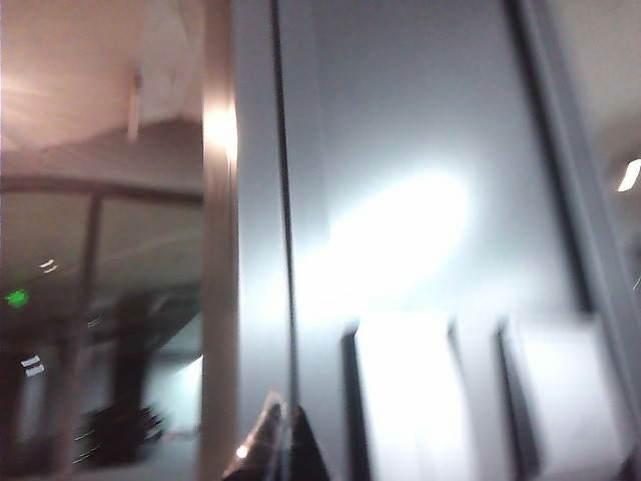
- Depth comparison between pixel (335,444) and pixel (562,271): which is farther?
- Pixel (562,271) is deeper.
- Depth comparison between pixel (338,381) and pixel (433,294): which is farther?
- Pixel (433,294) is deeper.
- Depth comparison between pixel (342,21) and pixel (559,150): which is farther?
- Pixel (559,150) is deeper.
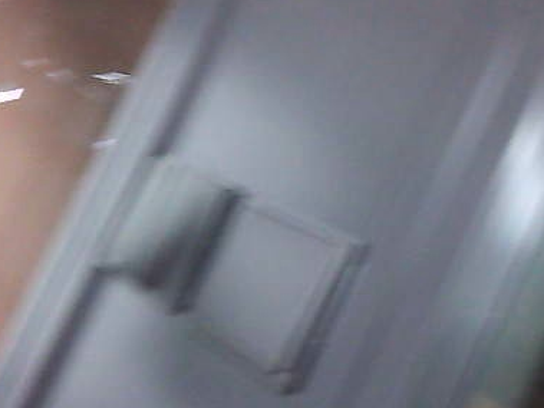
- Depth comparison between pixel (480,311) and pixel (246,260): which is farther?
- Pixel (246,260) is deeper.
- Depth comparison between pixel (303,75) and pixel (421,193): which is farther?
- Pixel (303,75) is deeper.
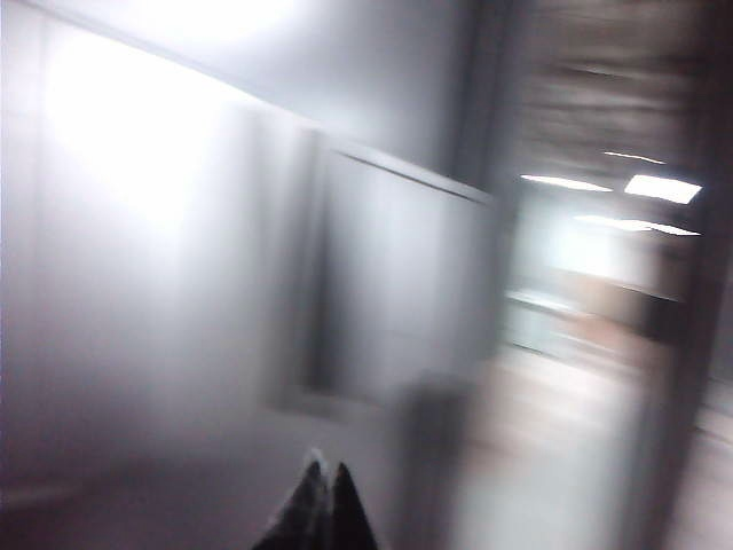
- Depth comparison between pixel (191,39) and pixel (78,81): which is farther?
- Pixel (191,39) is deeper.
- Depth comparison between pixel (140,104) and pixel (312,303): which is farther?
- Pixel (312,303) is deeper.
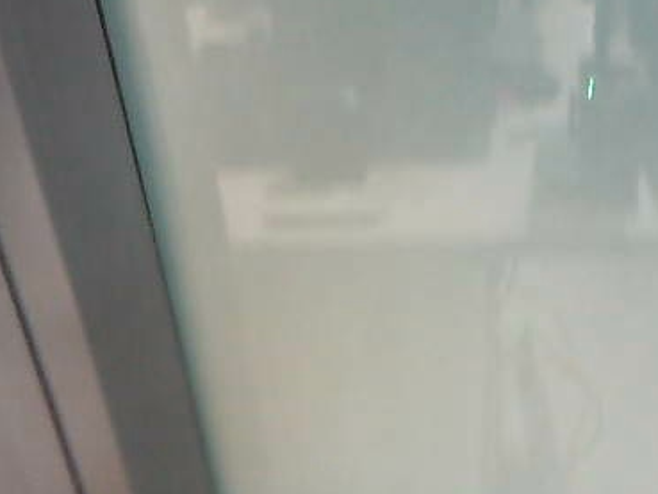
- Depth comparison between pixel (649,45) and pixel (566,300): which is farther?
- Pixel (566,300) is deeper.
